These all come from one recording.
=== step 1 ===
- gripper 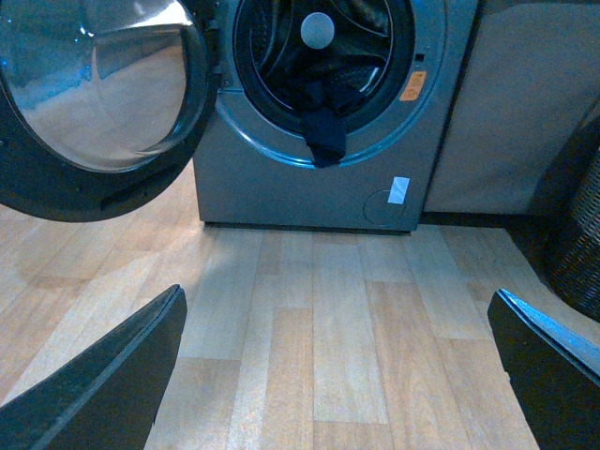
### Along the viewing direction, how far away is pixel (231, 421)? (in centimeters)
61.5

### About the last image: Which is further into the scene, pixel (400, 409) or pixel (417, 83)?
pixel (417, 83)

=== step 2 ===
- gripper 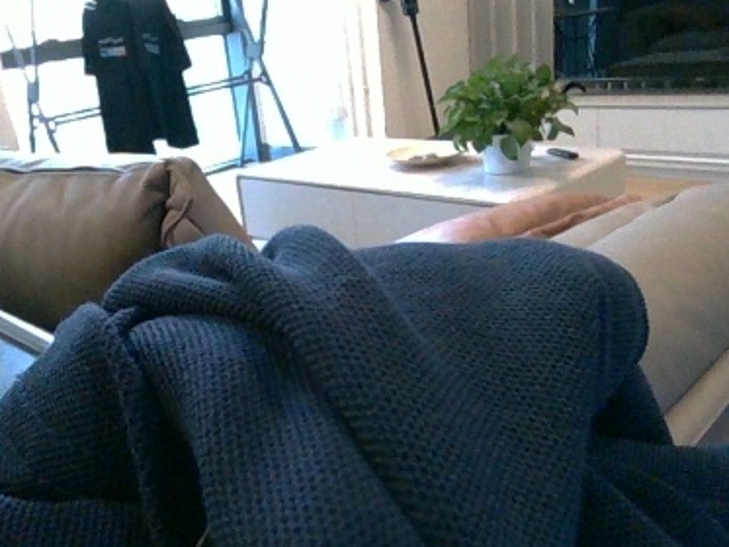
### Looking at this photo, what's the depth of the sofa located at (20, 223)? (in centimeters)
73.7

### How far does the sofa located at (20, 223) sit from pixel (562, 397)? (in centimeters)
74.9

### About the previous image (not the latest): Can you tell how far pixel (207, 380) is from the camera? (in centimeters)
67.9

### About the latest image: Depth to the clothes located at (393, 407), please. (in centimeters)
7.1

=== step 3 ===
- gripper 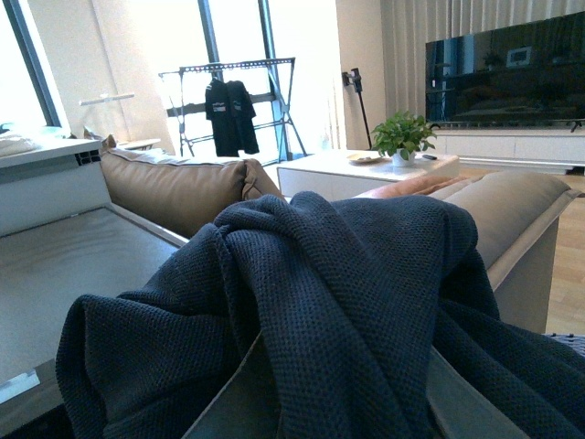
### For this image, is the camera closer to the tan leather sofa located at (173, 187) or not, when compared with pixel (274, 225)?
no

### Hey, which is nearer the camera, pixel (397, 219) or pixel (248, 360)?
pixel (248, 360)

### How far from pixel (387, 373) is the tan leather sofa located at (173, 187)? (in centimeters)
77.7

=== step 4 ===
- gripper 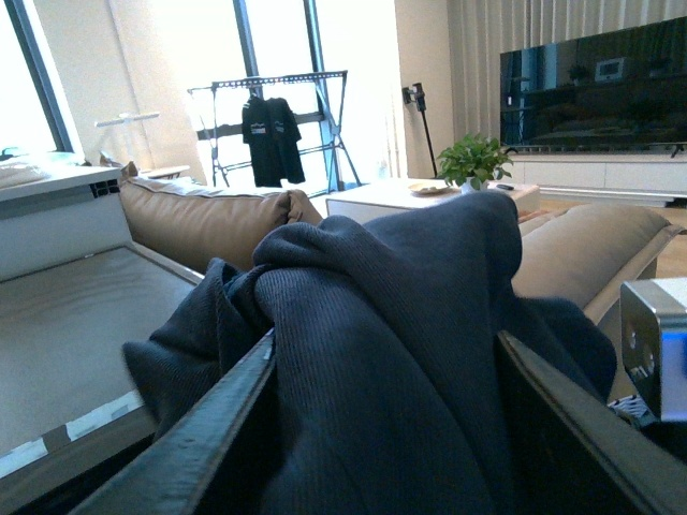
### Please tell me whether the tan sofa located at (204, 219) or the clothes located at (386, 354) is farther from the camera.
tan sofa

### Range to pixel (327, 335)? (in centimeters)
8.2

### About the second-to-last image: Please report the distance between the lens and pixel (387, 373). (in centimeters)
6.3

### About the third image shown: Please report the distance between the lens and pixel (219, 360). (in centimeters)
8.6

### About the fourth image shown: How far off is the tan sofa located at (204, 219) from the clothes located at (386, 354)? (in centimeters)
75.6

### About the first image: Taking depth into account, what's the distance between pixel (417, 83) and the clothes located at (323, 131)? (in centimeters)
24.1

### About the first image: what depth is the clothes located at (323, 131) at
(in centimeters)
93.0

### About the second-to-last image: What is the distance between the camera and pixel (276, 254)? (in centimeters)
7.8

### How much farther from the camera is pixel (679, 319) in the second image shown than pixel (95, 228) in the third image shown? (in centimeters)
18.3

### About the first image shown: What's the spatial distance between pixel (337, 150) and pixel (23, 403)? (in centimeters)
92.8

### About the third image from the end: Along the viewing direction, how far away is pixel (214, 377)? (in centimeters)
7.6

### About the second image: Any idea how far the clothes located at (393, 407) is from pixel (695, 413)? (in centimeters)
69.0

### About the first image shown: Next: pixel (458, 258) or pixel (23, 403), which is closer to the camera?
pixel (23, 403)

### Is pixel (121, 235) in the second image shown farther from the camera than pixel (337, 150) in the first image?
no

